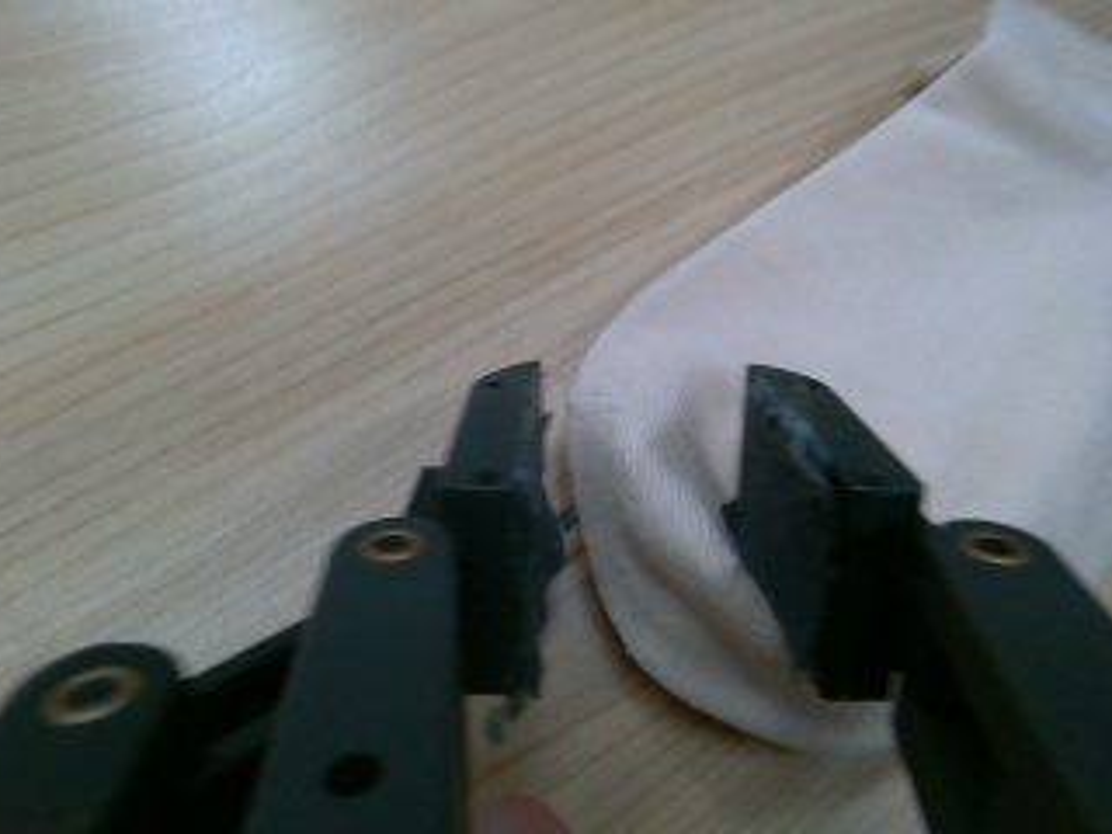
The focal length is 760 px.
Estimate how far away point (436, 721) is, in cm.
5.1
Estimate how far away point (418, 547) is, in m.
0.07
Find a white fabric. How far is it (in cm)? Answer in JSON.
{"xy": [1006, 276], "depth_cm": 13.6}
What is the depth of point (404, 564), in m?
0.07
